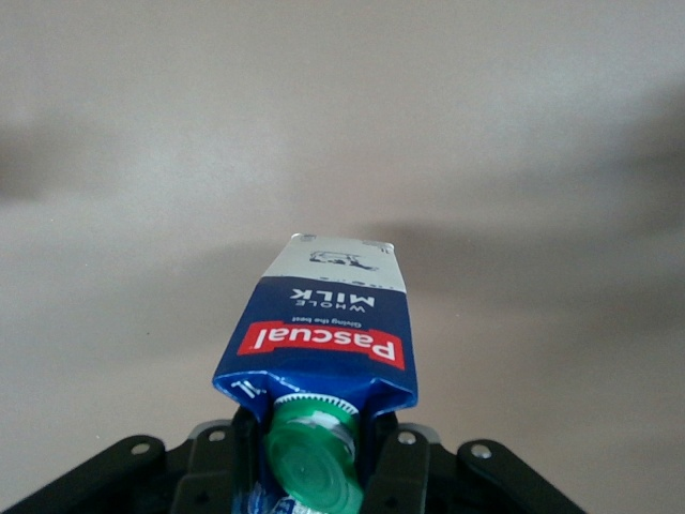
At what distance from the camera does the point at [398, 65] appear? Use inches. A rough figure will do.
16
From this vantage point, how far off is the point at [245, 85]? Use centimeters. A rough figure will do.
42
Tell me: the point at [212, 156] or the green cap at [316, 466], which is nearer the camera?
green cap at [316, 466]
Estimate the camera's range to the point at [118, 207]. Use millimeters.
444
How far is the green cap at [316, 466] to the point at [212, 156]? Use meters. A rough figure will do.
0.38
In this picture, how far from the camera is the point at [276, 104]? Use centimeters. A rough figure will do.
42
